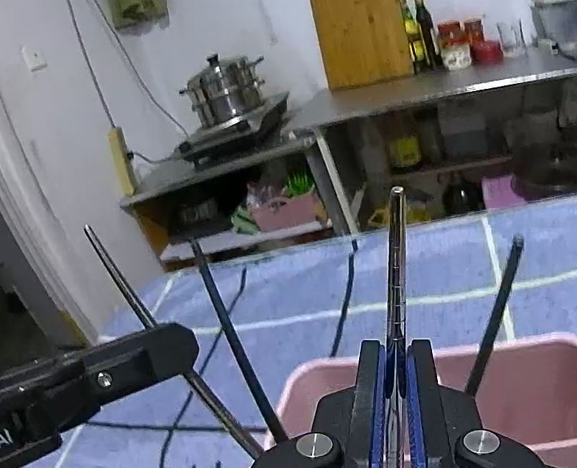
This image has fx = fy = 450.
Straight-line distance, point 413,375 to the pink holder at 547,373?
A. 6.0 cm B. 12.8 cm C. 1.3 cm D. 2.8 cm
B.
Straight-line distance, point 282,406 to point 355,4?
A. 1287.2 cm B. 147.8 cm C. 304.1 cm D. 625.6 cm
B.
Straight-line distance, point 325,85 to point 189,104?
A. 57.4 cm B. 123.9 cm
A.
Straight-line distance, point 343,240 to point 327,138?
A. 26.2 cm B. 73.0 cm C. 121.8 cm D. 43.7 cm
B.
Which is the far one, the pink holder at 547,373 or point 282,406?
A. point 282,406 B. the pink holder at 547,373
A.
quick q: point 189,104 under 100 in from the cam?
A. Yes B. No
A.
